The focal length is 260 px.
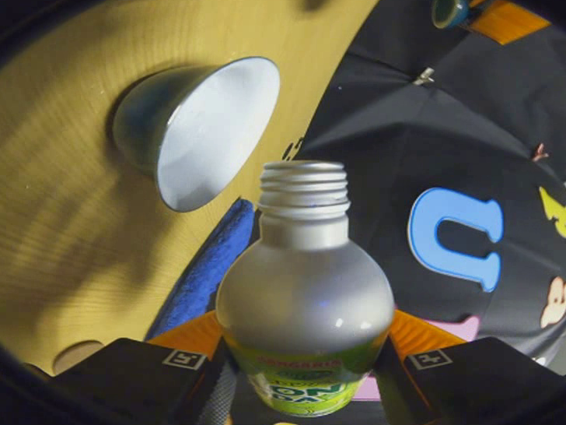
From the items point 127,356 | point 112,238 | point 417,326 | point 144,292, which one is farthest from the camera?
point 144,292

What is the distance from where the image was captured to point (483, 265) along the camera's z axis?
0.440 m

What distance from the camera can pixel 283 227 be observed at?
0.082 meters

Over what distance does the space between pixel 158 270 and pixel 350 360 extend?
194 mm

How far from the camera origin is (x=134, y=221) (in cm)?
14.0

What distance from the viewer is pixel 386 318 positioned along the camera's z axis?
0.081 metres

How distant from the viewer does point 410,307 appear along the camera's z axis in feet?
1.379

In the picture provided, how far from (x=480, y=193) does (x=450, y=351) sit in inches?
24.95

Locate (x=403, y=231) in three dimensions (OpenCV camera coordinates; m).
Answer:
(0.264, 0.048, 0.495)

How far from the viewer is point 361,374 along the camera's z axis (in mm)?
85

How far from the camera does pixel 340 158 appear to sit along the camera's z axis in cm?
58.1

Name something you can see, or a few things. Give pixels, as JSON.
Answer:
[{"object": "round brown coaster", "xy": [75, 354]}, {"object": "teacup", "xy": [196, 130]}]

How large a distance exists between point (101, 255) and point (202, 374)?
101 mm

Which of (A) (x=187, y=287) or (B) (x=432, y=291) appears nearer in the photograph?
(A) (x=187, y=287)

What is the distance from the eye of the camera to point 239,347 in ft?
0.266

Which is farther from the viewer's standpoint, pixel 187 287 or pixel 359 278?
pixel 187 287

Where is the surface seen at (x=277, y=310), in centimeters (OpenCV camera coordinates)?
(-0.2, 3.5, 7.3)

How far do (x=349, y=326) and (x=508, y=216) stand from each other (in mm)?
737
